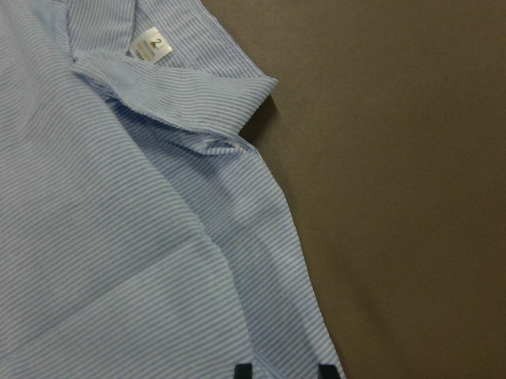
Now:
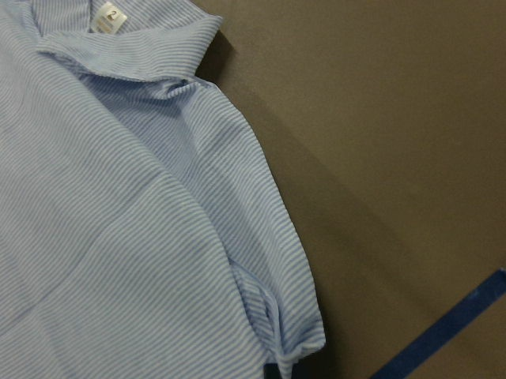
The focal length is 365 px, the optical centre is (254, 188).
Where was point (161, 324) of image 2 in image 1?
out of view
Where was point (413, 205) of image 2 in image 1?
out of view
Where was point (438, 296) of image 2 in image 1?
out of view
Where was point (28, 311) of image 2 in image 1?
out of view
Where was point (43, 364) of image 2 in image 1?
out of view
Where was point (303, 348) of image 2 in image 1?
out of view
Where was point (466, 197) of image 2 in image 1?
out of view
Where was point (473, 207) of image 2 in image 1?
out of view
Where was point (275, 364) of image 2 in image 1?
out of view
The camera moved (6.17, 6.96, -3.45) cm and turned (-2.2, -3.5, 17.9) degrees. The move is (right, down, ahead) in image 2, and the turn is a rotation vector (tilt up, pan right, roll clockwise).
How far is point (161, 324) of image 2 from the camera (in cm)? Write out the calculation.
Match in image 1: out of view, so can't triangulate
Depth ≈ 17.3 cm
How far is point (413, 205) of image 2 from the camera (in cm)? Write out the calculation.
Match in image 1: out of view, so can't triangulate
Depth ≈ 19.6 cm
